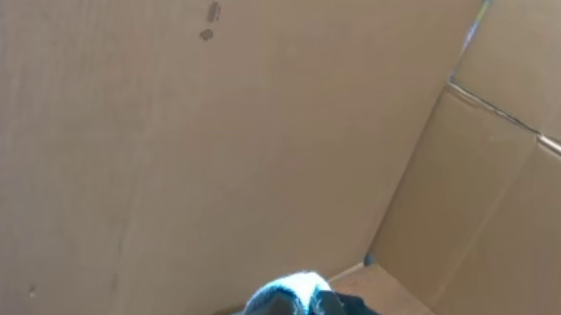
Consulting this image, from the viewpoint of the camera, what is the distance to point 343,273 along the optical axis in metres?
1.10

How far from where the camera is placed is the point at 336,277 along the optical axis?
3.546 feet

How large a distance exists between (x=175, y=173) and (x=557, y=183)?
2.195ft

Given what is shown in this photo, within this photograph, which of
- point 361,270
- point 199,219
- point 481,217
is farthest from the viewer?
point 361,270

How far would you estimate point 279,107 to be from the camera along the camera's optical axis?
24.55 inches

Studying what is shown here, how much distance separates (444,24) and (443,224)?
435mm

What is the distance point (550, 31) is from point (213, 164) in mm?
627

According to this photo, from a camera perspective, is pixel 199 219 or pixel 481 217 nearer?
pixel 199 219

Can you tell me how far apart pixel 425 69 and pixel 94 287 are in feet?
2.05

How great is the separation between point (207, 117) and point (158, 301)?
0.30 metres

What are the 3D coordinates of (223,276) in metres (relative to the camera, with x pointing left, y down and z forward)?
(0.090, 0.188, 0.769)

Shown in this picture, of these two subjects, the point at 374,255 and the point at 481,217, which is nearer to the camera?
the point at 481,217

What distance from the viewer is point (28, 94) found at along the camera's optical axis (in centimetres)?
39.7

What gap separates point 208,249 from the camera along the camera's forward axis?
70.0 centimetres

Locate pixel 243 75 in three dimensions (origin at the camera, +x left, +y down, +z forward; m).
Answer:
(0.041, -0.094, 0.548)

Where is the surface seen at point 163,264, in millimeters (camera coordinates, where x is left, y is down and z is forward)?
(156, 143, 652)

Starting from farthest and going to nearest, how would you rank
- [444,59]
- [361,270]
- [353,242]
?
[361,270] → [353,242] → [444,59]

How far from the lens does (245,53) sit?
531 mm

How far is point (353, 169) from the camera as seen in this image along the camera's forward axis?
33.86 inches

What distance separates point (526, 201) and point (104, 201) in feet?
2.41

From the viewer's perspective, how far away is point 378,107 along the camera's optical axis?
2.608ft

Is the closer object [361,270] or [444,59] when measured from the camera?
[444,59]

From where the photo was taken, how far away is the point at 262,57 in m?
0.55
